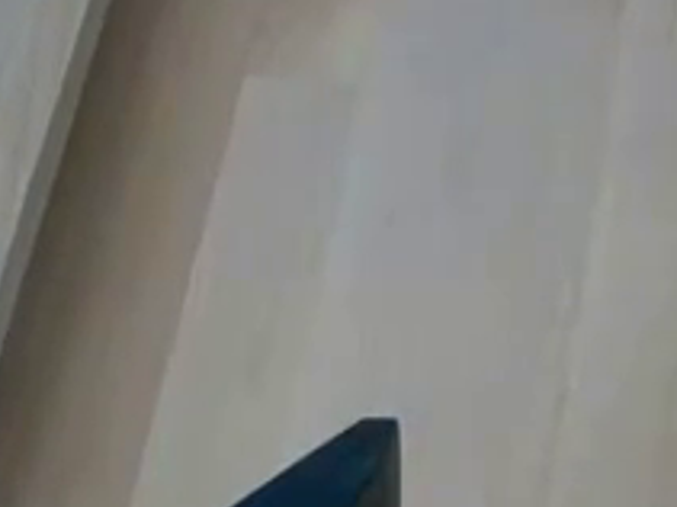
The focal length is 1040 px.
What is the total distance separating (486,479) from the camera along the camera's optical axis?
1.079 ft

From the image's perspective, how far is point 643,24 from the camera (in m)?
0.37

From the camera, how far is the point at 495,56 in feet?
1.25

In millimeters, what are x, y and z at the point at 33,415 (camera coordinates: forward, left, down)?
(385, 106, 58)

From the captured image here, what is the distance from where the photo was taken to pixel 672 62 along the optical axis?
0.36 metres

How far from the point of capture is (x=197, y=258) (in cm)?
38.8

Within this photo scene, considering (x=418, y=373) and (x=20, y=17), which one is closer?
(x=418, y=373)

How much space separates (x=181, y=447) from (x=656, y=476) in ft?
0.53

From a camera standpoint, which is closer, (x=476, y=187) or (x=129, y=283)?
(x=476, y=187)

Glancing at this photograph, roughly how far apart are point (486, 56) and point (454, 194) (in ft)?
0.18

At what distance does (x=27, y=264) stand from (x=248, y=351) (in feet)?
0.26

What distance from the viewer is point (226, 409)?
0.36m

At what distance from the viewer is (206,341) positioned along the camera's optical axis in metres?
0.38

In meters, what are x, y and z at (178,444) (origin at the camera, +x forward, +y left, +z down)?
(0.365, 0.054, 0.066)

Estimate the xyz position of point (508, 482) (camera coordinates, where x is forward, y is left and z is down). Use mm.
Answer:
(326, -55, 74)

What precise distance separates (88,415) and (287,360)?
0.242 feet

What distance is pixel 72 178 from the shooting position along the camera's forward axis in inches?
16.35

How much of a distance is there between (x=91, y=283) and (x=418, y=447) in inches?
5.48

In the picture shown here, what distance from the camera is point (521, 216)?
357 millimetres

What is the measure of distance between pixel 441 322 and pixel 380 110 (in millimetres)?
86
